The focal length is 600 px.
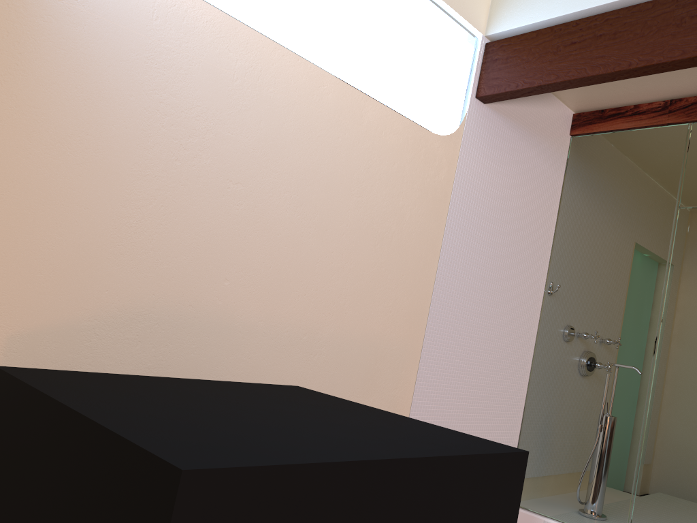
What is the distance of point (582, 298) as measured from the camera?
3453 millimetres

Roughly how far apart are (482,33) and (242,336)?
6.61 feet

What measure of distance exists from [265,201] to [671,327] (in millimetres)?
2235

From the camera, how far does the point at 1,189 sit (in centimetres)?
156

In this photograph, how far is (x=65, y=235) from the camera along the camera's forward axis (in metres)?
1.68

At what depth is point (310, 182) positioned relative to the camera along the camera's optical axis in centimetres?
229

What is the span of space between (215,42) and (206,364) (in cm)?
107

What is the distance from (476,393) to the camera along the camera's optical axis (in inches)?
126

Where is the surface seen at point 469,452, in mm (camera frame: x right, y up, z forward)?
(241, -333, 1203)

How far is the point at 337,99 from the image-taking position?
237 cm

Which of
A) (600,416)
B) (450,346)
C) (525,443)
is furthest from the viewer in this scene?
(525,443)

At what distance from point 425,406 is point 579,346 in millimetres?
1089

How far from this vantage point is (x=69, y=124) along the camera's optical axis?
5.49 feet

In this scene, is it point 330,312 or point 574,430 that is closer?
point 330,312

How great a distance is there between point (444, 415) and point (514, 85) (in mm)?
1638

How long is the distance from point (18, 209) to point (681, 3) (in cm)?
252

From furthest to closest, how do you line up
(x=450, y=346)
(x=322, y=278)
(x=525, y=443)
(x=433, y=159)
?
(x=525, y=443) → (x=450, y=346) → (x=433, y=159) → (x=322, y=278)

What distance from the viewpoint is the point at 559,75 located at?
271 cm

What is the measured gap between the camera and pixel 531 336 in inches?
140

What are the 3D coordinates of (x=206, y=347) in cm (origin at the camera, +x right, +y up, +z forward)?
(-48, -21, 203)

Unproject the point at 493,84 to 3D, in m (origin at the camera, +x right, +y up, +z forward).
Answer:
(0.71, 0.98, 2.95)

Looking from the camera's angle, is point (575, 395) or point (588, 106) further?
point (588, 106)

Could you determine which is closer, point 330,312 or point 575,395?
point 330,312
